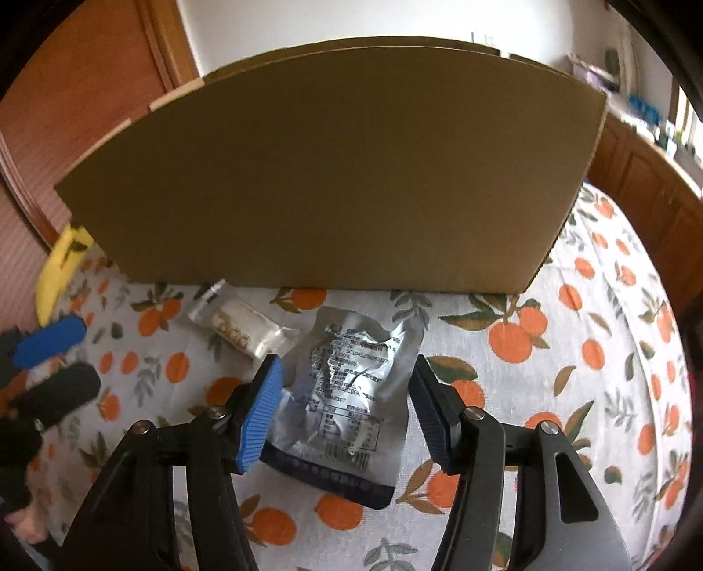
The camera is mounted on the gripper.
the point at (503, 323) distance from viewpoint	5.1 in.
spatial distance the point at (456, 76) to the point at (387, 123)	1.0 in.
measured depth of the point at (181, 108)	2.5 in.
farther from viewpoint the point at (456, 76) vs the point at (381, 247)	The point at (381, 247).
camera depth of the point at (231, 445)	2.5 in.
